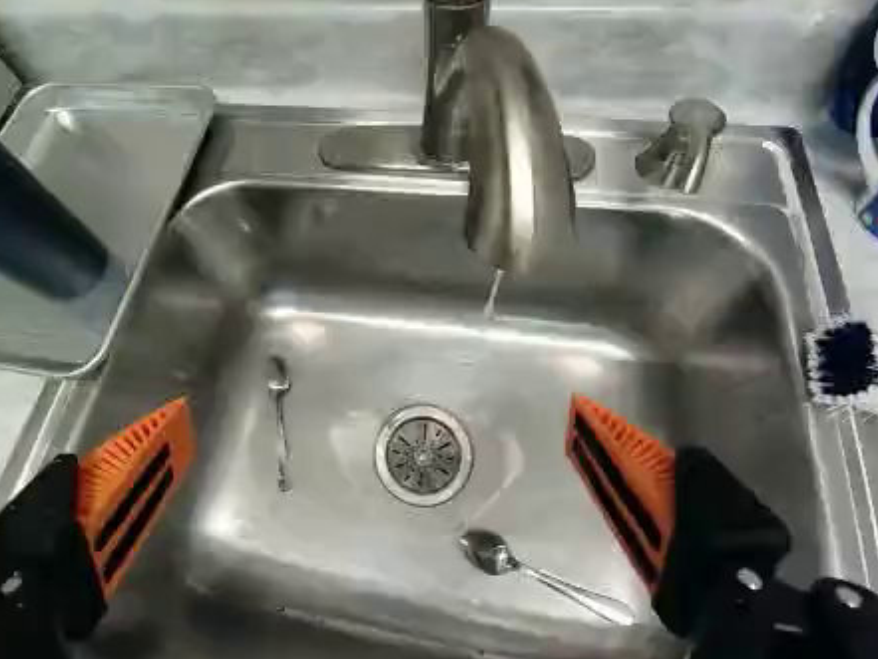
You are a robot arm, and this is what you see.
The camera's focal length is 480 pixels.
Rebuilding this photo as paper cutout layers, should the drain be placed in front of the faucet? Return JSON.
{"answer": "no"}

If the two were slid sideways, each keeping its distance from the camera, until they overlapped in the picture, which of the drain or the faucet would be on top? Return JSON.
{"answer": "the faucet"}

